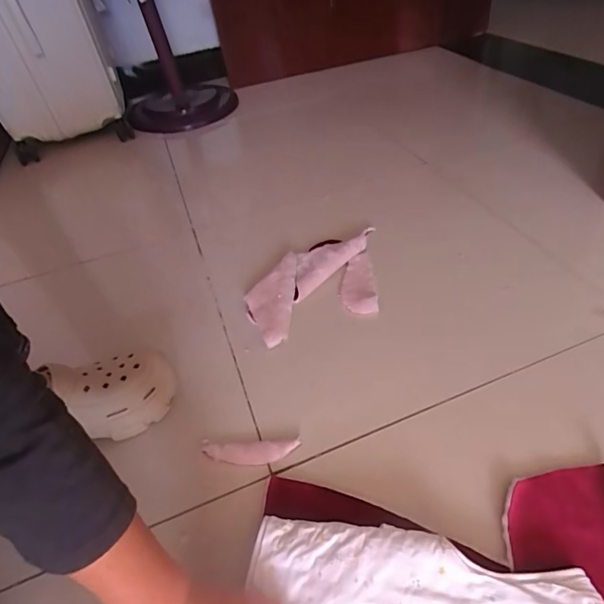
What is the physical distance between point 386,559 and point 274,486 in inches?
6.04

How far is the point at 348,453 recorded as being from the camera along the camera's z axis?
1.790 feet

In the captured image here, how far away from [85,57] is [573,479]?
1193 mm

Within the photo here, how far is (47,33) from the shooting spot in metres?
0.905

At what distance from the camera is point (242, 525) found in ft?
1.657

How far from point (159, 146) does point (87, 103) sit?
0.196m

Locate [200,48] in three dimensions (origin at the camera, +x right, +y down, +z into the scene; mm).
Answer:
(-304, -768, 1276)

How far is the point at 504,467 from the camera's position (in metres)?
0.501

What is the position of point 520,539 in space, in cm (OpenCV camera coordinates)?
(22.4, 24.3, 44.0)

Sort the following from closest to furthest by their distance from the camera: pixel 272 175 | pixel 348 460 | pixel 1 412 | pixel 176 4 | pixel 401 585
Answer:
pixel 1 412, pixel 401 585, pixel 348 460, pixel 176 4, pixel 272 175

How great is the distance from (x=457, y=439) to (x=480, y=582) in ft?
0.523

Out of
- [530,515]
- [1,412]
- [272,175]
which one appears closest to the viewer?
[1,412]

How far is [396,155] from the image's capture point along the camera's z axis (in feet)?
3.584

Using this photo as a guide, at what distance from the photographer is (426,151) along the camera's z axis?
1.056 metres

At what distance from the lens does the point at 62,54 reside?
94.1 centimetres

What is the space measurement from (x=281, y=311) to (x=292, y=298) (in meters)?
0.033

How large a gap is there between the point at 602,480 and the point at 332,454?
0.304 m

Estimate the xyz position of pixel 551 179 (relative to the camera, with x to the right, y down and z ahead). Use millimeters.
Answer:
(549, -269, 908)

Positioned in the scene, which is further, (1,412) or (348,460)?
(348,460)

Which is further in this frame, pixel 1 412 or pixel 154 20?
pixel 154 20

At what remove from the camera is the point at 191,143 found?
1382 mm

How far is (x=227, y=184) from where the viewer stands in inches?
58.50

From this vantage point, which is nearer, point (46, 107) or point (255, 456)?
point (255, 456)
